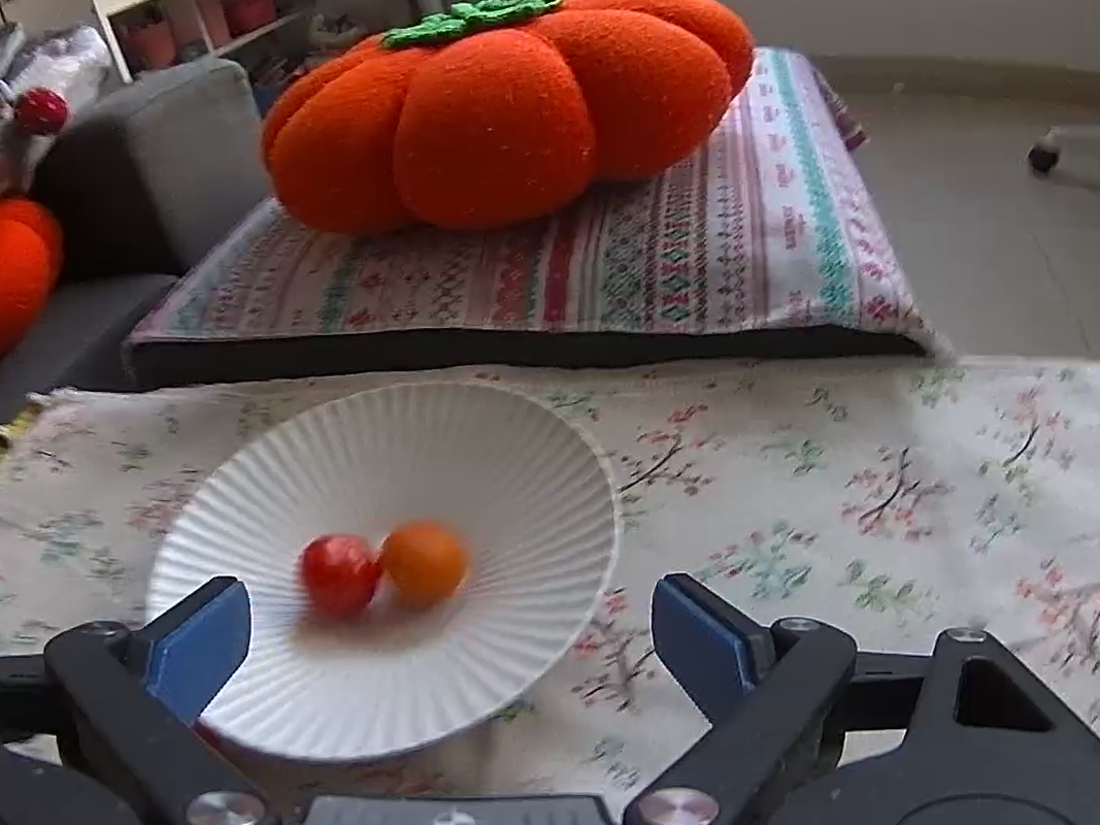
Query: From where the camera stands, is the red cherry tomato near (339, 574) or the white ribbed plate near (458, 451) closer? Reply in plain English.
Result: Comparing the red cherry tomato near (339, 574) with the white ribbed plate near (458, 451), the nearer to the camera is the red cherry tomato.
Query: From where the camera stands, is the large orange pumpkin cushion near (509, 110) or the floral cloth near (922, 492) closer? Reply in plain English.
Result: Comparing the large orange pumpkin cushion near (509, 110) with the floral cloth near (922, 492), the nearer to the camera is the floral cloth.
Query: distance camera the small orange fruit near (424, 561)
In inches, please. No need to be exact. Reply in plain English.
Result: The z-distance from the camera to the small orange fruit near (424, 561) is 13 inches.
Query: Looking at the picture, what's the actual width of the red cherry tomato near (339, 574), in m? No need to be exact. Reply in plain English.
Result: The physical width of the red cherry tomato near (339, 574) comes out to 0.04 meters.
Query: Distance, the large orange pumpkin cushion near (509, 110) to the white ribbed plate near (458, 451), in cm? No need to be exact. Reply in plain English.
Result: Measured in 3D, the distance from the large orange pumpkin cushion near (509, 110) to the white ribbed plate near (458, 451) is 19 centimeters.
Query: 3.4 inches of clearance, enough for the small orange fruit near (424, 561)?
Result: yes
